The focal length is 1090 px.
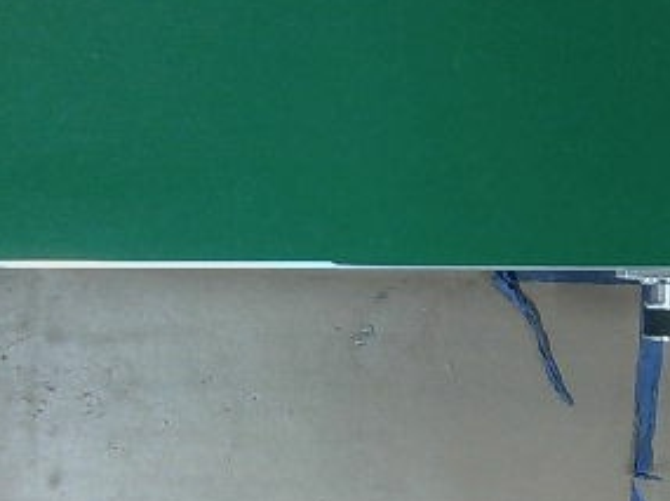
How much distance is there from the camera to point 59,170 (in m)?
0.40

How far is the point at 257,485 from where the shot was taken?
1.509ft

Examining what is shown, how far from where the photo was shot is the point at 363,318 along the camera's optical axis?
0.45 metres

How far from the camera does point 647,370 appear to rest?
434mm

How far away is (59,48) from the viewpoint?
0.40m

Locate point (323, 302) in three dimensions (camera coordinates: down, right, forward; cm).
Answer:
(2.1, -0.5, 45.5)

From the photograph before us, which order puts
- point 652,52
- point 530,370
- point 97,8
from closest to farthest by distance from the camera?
point 652,52, point 97,8, point 530,370

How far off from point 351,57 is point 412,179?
0.150ft

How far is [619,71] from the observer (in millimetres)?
367

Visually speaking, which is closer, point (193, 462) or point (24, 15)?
point (24, 15)

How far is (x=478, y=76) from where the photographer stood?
375mm

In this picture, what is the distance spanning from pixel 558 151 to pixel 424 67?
2.11 inches

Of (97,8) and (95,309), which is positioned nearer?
(97,8)

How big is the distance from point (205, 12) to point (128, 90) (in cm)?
3.7

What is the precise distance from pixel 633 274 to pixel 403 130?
93mm

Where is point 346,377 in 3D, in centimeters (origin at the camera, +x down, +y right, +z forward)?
(5.2, 0.5, 45.4)

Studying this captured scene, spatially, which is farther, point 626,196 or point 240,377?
point 240,377

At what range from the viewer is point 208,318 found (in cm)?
46.2

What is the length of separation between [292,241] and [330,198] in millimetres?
20

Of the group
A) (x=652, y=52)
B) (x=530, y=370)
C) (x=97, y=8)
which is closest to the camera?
(x=652, y=52)

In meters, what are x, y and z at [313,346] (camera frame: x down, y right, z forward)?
(0.040, -0.009, 0.456)

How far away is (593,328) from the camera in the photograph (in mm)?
438

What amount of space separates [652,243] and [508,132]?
6.2 centimetres
